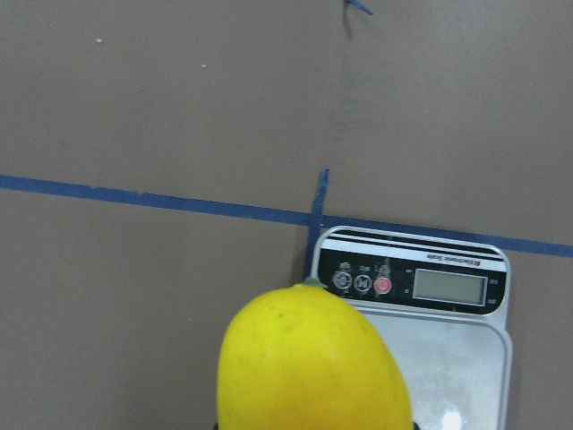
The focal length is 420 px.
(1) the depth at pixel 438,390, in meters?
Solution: 0.291 m from the camera.
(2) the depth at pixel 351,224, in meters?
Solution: 0.317 m from the camera.
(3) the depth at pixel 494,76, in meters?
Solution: 0.332 m from the camera.
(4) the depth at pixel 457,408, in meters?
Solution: 0.291 m from the camera.
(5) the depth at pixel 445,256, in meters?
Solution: 0.301 m from the camera.
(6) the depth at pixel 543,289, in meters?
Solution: 0.327 m from the camera.
